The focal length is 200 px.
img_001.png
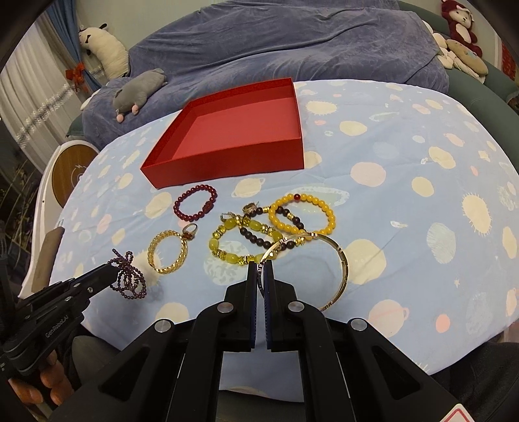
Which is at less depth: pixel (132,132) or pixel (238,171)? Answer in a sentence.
Of pixel (238,171) and pixel (132,132), the one nearer the lens is pixel (238,171).
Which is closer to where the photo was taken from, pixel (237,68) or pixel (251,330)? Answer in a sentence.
Of pixel (237,68) and pixel (251,330), the one in front from the camera's view is pixel (251,330).
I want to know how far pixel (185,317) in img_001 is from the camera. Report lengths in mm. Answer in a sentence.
The image puts pixel (185,317) in img_001 at a depth of 178 mm.
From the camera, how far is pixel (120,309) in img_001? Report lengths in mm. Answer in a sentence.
Seen from the camera, pixel (120,309) in img_001 lies at a depth of 197 mm.
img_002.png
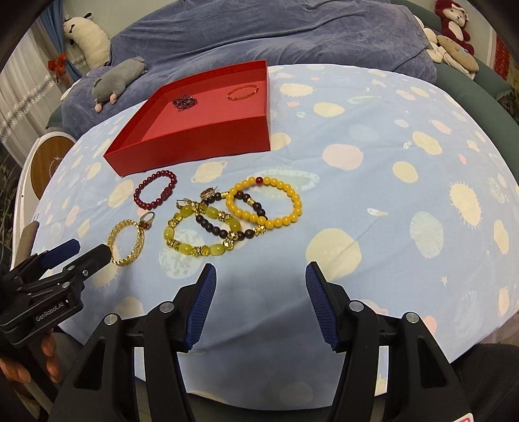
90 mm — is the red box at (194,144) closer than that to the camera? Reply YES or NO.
NO
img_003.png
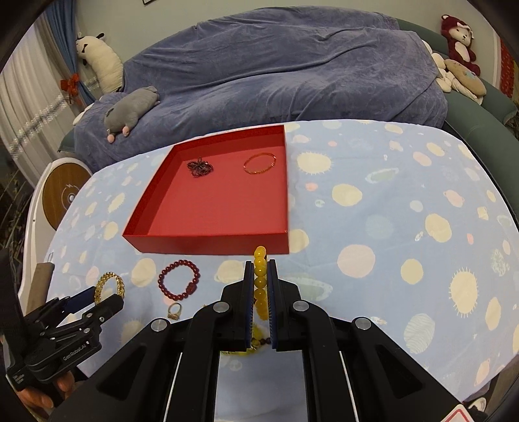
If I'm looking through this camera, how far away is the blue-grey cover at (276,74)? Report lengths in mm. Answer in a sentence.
The image puts the blue-grey cover at (276,74) at a depth of 892 mm.
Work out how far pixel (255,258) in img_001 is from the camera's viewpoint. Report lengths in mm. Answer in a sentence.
From where the picture was taken, pixel (255,258) in img_001 is about 196 mm away.
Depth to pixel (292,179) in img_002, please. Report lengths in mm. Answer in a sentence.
Relative to the camera, pixel (292,179) in img_002 sits at a depth of 199 mm.
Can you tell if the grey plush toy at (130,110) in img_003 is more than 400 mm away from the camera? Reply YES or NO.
YES
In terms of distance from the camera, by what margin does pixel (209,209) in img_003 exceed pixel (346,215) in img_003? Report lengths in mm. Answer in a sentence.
The range offset of pixel (209,209) in img_003 beyond pixel (346,215) in img_003 is 56 mm.
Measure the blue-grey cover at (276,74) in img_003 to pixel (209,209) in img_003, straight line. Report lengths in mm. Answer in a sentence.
The distance of the blue-grey cover at (276,74) in img_003 from pixel (209,209) in img_003 is about 973 mm.
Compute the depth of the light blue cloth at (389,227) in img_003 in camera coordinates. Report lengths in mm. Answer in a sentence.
The image puts the light blue cloth at (389,227) in img_003 at a depth of 232 mm.
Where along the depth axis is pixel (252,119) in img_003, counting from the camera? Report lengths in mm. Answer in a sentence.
Pixel (252,119) in img_003 is at a depth of 810 mm.
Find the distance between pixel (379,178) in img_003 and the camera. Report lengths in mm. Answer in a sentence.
The camera is separated from pixel (379,178) in img_003 by 287 mm.
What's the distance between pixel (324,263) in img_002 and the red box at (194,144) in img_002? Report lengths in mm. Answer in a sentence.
The vector from pixel (324,263) in img_002 to the red box at (194,144) in img_002 has a length of 186 mm.
